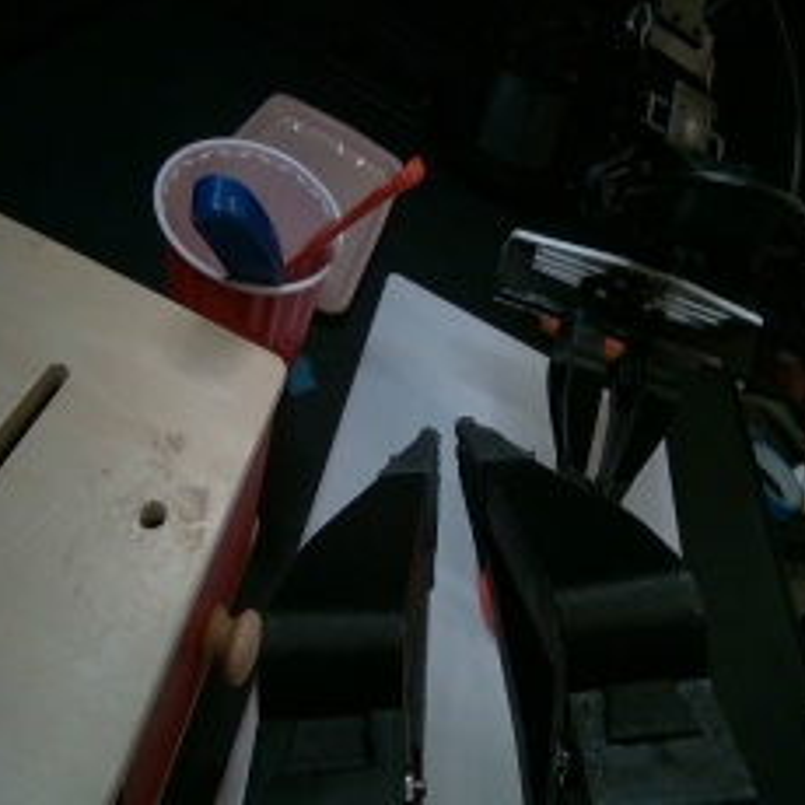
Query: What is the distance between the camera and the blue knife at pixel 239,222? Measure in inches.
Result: roughly 8.4 in
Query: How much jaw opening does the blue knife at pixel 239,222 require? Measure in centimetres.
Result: roughly 2.7 cm
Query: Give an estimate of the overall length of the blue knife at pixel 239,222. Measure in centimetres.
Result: roughly 5.4 cm
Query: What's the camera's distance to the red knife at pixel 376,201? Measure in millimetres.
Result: roughly 246 mm
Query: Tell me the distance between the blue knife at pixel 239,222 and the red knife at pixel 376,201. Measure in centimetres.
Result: roughly 6.1 cm
